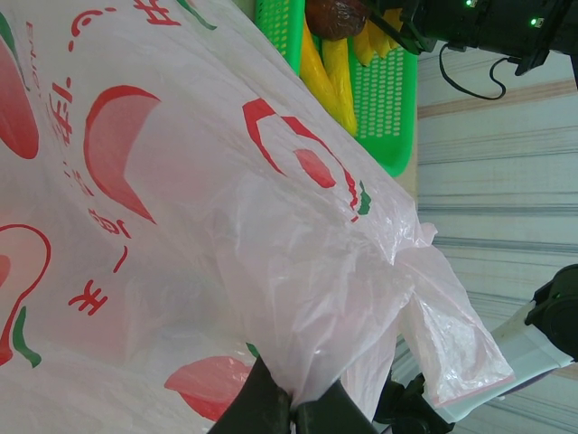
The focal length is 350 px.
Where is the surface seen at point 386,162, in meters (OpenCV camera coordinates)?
(0.139, -0.072, 0.482)

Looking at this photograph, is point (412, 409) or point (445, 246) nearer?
point (412, 409)

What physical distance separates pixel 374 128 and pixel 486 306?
19.49 inches

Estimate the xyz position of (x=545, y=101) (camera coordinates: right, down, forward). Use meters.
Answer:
(0.493, -0.214, 0.661)

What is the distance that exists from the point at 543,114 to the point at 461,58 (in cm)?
20.3

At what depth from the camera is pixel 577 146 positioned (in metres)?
0.635

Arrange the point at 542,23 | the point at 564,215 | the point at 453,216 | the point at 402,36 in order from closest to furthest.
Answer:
the point at 542,23, the point at 402,36, the point at 564,215, the point at 453,216

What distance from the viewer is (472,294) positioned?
76.1cm

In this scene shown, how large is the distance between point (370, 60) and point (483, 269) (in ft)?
1.679

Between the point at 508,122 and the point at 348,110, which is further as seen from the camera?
the point at 508,122

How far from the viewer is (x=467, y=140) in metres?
0.753

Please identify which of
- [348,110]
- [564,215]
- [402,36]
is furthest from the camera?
[564,215]

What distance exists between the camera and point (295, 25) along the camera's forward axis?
0.309m

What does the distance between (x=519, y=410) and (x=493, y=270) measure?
289 mm

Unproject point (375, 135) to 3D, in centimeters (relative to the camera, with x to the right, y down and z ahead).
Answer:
(13.1, -11.6, 51.4)

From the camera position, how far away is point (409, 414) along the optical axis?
0.499m

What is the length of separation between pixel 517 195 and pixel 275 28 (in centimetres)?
61.4

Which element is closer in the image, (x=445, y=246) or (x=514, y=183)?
(x=514, y=183)

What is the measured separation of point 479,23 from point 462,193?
1.651 feet

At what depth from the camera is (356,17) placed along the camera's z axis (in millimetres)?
432

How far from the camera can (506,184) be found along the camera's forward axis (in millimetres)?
710

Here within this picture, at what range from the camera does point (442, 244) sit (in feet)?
2.615

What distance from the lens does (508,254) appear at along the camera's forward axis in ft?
2.347
